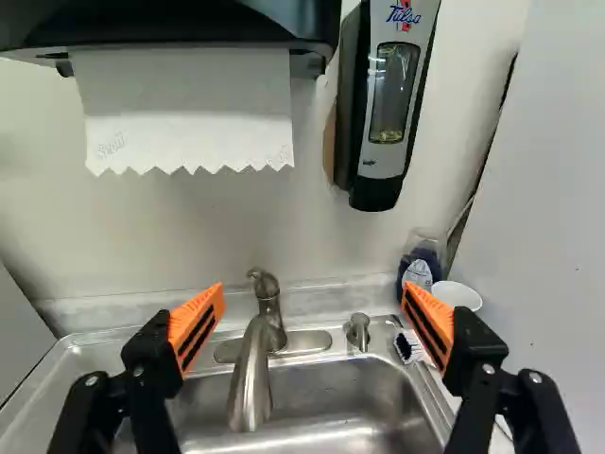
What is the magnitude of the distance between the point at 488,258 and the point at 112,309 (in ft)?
2.641

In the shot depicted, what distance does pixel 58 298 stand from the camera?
0.501 m

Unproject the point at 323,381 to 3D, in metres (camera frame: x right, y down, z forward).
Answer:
(0.027, 0.321, 0.495)

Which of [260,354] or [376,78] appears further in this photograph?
[376,78]

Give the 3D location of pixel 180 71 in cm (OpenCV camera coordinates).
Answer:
(-12.2, -15.2, 20.5)

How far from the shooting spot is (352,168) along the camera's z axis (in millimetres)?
367

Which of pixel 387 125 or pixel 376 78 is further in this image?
pixel 387 125

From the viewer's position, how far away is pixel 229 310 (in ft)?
1.798

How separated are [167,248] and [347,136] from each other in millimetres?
429

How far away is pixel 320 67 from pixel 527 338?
0.501 m

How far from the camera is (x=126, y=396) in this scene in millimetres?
94

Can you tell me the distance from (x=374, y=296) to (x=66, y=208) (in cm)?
68.7

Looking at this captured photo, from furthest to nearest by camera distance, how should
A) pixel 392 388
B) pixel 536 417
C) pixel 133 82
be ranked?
pixel 392 388
pixel 133 82
pixel 536 417

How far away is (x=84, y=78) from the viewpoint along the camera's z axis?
0.195 metres

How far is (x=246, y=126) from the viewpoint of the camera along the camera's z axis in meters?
0.231

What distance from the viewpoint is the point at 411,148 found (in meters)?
0.360

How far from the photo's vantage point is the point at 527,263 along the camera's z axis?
34.9 centimetres
